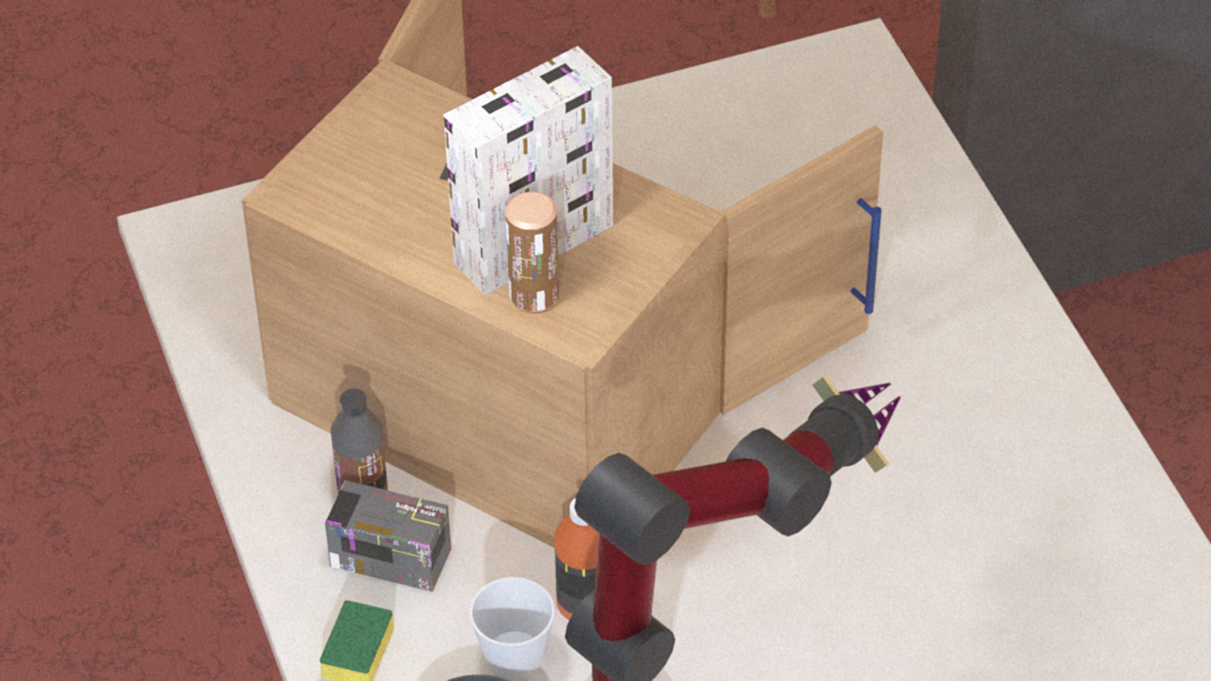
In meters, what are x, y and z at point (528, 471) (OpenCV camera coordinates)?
(-0.084, 0.144, 3.448)

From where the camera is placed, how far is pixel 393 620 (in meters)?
3.436

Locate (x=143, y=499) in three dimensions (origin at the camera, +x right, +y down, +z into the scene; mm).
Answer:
(-675, 233, 4583)

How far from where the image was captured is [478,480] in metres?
3.521

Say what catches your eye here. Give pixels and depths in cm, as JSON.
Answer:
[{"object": "cup", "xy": [512, 625], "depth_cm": 343.6}, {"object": "box", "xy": [388, 536], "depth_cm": 343.5}]

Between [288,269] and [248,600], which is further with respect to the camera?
[248,600]

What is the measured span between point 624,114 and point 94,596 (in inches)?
43.46

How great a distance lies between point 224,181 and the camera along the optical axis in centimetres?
501.5

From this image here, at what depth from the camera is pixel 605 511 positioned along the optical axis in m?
3.052

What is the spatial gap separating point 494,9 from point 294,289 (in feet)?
6.168

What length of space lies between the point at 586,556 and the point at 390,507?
9.54 inches

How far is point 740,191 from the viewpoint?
153.28 inches

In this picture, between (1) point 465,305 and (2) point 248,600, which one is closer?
(1) point 465,305

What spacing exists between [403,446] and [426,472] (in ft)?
0.133

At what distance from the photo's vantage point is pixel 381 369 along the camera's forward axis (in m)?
3.482

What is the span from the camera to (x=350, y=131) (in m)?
3.494

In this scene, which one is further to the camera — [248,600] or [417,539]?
[248,600]

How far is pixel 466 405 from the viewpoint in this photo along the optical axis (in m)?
3.432
